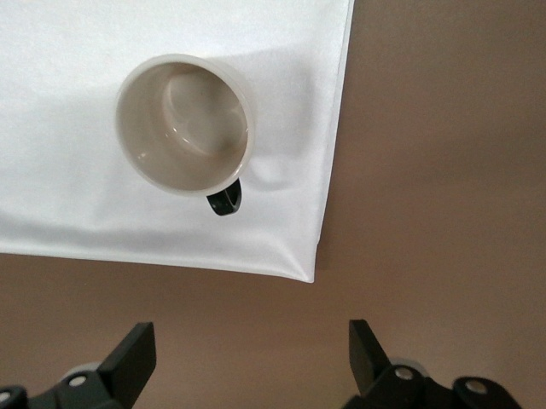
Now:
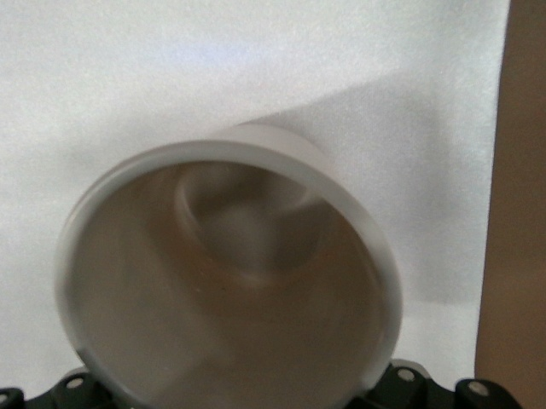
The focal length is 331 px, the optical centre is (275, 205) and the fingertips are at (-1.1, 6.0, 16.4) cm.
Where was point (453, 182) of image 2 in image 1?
[314, 106]
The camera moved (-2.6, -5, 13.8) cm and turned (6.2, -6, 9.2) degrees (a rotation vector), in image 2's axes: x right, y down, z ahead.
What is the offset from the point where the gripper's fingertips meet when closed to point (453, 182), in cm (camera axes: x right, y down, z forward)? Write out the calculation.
In image 1: (314, 106)
Lens distortion: small
Without the rotation = (314, 106) rotated by (-6.2, 6, -9.2) degrees = (335, 135)
Shift in x = 335 - 453 = -118 px
Pixels from centre = 335 - 275 = 60 px
Depth = (focal length * move right - pixels from centre * move ahead) / shift = (331 * (-2.6) - 60 * 13.8) / (-118) = (-860.6 - 828) / (-118) = -1688.6 / (-118) = 14.3 cm
Right of the camera = (x - centre x) * depth / focal length = (453 - 275) * 14.3 / 331 = 7.7 cm
Down from the camera = (y - centre y) * depth / focal length = (182 - 205) * 14.3 / 331 = -1.0 cm
Offset = (right, down, depth) - fingertips = (7.7, -1.0, 14.3) - (-1.1, 6.0, 16.4) = (8.8, -7.0, -2.1) cm
Between the fingers? no
